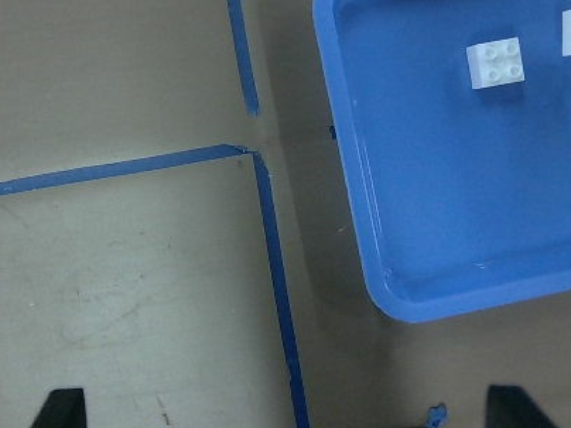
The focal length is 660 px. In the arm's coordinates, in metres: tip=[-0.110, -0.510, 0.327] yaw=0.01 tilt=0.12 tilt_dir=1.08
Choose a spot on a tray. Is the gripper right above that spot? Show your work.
Tray: at (489, 228)
Where the gripper would land: (234, 231)
Gap right in the picture ≈ 0.196 m
Gap up in the picture ≈ -0.002 m
Picture right, in the arm's axes = (cos(yaw), sin(yaw)) = (cos(0.01), sin(0.01)) = (1.000, 0.010)
Picture up, in the arm's axes = (-sin(yaw), cos(yaw)) = (-0.010, 1.000)
Move = gap right · picture right + gap up · picture up = 0.196 · (1.000, 0.010) + (-0.002) · (-0.010, 1.000) = (0.196, 0.000) m
Goal = tip + move = (-0.110, -0.510) + (0.196, 0.000) = (0.086, -0.510) m
Distance to move = √(0.196² + 0.000²) = 0.196 m
Lined up (within 0.02 m)? 0.196 ≥ 0.02, so no
